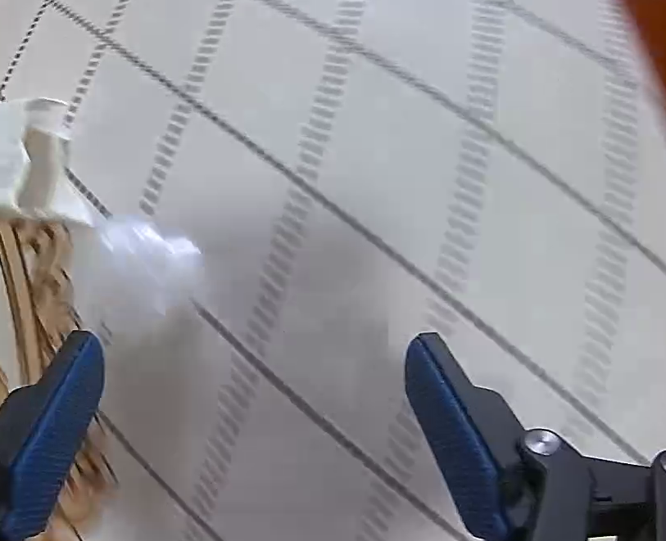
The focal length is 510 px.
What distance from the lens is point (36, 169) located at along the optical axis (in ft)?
0.577

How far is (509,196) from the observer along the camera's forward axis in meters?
0.167

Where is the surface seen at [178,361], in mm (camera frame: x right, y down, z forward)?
(-54, 33, 172)

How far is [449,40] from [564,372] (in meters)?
0.129

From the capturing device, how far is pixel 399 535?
152 mm

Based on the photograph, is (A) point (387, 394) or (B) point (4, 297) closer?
(A) point (387, 394)

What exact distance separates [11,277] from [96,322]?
5.1 cm

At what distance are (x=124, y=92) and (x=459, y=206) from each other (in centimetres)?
14.8

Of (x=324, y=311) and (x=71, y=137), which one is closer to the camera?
(x=324, y=311)

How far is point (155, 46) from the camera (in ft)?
0.654

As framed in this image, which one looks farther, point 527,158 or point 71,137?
point 71,137

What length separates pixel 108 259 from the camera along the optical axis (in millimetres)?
183

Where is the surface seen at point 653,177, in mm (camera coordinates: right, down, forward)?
(122, -30, 161)

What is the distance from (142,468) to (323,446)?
6.7 cm

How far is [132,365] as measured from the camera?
0.571 ft

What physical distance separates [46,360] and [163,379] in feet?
0.178

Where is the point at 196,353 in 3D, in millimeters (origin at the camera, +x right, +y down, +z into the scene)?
(-47, 30, 172)

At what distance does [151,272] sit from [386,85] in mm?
113

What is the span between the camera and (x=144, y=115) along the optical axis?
0.633ft

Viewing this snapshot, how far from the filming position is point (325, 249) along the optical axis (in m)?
0.173

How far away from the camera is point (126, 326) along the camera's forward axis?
177 millimetres
